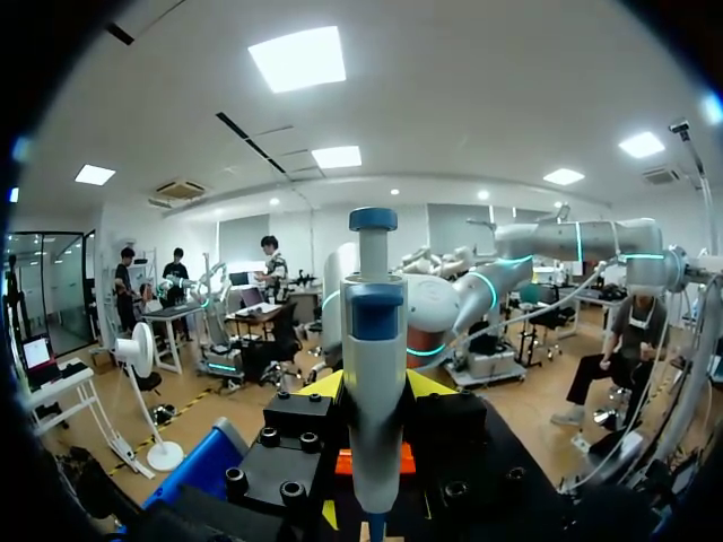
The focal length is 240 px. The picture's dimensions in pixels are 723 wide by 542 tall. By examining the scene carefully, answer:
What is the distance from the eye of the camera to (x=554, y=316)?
2.279m

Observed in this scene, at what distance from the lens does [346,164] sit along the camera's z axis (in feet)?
10.020

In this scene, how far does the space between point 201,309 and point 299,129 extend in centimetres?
244.9

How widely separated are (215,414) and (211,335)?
113.9 centimetres

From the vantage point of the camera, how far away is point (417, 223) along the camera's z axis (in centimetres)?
520.1

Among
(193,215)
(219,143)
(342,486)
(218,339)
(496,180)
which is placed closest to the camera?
(342,486)

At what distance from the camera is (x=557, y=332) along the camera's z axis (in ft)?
9.979

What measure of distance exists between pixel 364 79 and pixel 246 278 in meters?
5.011

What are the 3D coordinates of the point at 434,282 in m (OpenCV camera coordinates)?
(0.094, 0.001, 0.356)

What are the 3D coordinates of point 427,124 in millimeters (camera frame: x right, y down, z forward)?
(575, -1653, 2073)

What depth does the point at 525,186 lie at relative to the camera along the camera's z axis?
11.652 feet

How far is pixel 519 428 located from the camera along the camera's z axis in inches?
50.31

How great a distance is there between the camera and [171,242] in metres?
3.809

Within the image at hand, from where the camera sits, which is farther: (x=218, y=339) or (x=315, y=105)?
(x=218, y=339)

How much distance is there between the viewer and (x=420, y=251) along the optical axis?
271.7 centimetres

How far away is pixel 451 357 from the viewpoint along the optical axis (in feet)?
8.153

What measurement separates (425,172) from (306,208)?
2807mm

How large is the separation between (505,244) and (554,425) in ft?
5.457

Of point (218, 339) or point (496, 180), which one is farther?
point (496, 180)

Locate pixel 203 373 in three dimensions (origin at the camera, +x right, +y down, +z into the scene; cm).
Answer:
(-207.5, 111.6, 226.2)

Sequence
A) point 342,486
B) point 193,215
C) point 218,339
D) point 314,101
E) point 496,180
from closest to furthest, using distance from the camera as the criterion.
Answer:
point 342,486, point 314,101, point 218,339, point 496,180, point 193,215

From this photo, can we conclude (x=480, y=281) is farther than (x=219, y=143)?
No

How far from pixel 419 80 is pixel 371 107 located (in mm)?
567
